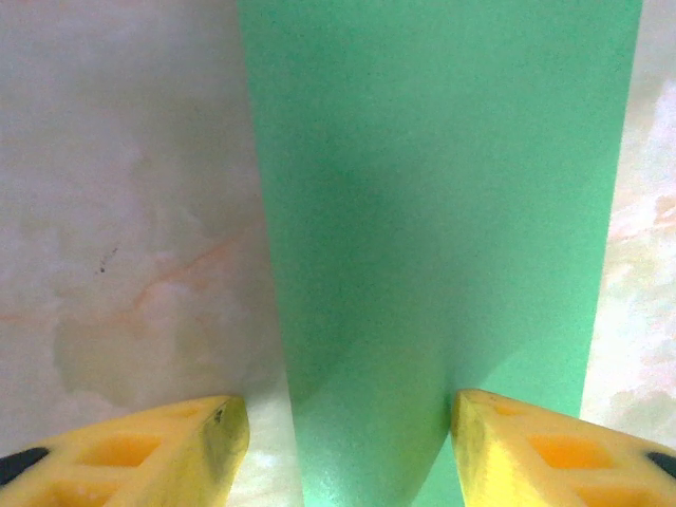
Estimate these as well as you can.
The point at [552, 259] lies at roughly 0.104 metres from the camera.
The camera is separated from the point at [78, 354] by 0.077 metres.
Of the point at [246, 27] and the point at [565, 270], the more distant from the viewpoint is the point at [565, 270].
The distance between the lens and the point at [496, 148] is 0.088 metres.
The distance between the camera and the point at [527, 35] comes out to 0.083 metres.
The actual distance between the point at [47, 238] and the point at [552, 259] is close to 0.109 metres.
